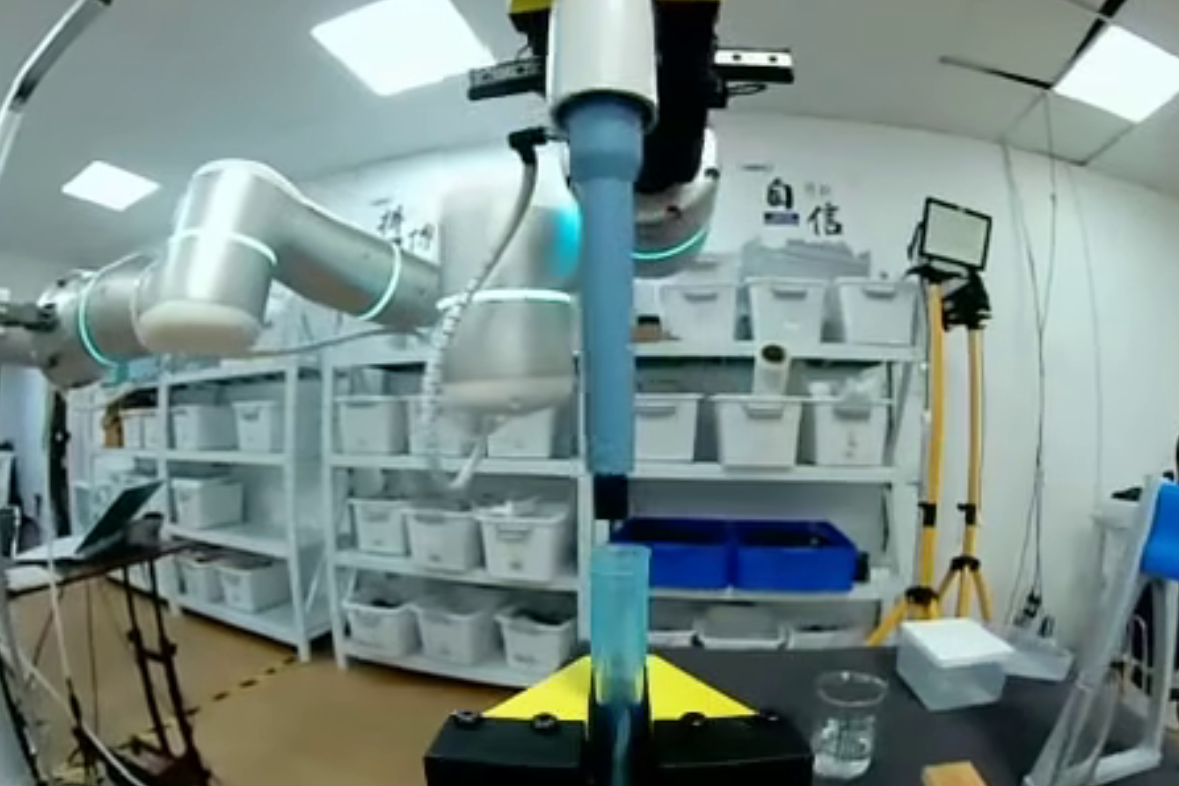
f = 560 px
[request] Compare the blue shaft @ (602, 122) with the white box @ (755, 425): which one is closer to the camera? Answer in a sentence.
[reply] Of the two, the blue shaft @ (602, 122) and the white box @ (755, 425), the one nearest the camera is the blue shaft.
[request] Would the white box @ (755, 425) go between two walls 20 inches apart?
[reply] yes
